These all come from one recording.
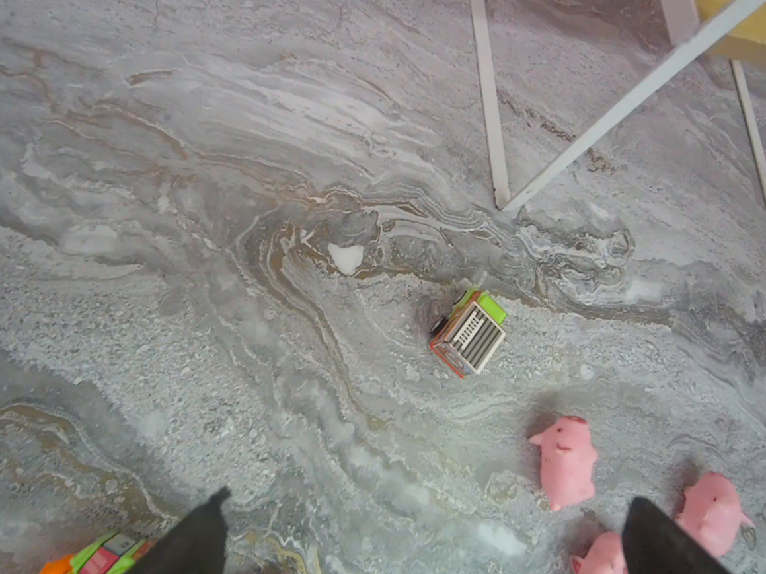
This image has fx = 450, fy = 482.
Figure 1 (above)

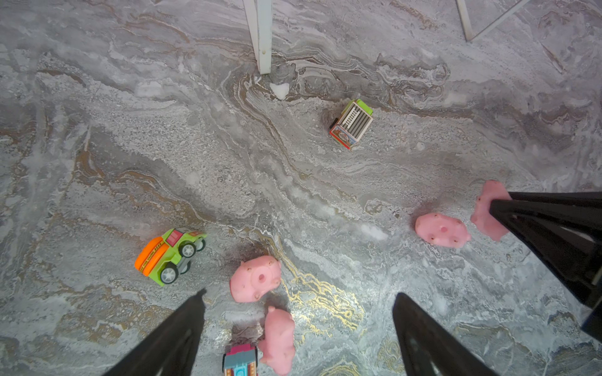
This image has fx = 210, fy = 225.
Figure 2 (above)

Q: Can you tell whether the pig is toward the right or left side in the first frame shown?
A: right
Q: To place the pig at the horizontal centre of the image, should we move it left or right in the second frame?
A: left
